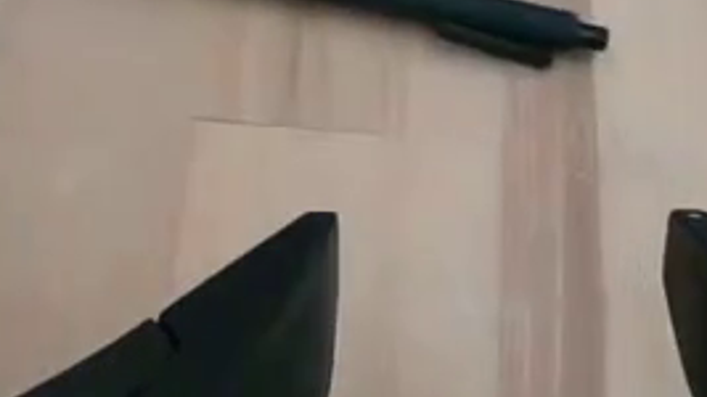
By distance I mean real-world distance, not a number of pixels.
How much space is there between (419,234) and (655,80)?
7.2 cm

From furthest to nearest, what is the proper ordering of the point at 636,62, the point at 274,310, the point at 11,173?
the point at 636,62
the point at 11,173
the point at 274,310

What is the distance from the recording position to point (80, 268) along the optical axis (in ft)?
0.59

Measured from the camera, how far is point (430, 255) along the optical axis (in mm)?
189

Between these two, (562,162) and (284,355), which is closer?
(284,355)

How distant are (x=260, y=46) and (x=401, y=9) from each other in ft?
0.11

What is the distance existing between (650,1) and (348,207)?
0.10 metres

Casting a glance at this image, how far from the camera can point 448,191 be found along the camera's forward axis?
0.633 feet

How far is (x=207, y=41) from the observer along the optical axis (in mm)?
194

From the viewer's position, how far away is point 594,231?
0.20m

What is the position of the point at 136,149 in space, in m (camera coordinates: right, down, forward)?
(-0.046, -0.011, 0.186)

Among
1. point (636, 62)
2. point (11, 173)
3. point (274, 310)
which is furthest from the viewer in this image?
point (636, 62)

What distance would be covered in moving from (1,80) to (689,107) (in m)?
0.16

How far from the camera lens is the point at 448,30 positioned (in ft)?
0.65

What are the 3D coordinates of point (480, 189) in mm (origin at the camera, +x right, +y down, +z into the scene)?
(29, -2, 194)

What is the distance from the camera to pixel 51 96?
0.613 feet

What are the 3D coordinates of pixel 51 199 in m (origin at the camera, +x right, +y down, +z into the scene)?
(-0.062, 0.000, 0.182)

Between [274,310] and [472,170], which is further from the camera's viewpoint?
[472,170]

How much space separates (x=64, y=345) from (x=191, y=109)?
0.178 feet

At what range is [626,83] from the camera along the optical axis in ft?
0.67

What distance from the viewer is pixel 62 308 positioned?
0.18 metres

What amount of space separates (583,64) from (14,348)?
0.14m
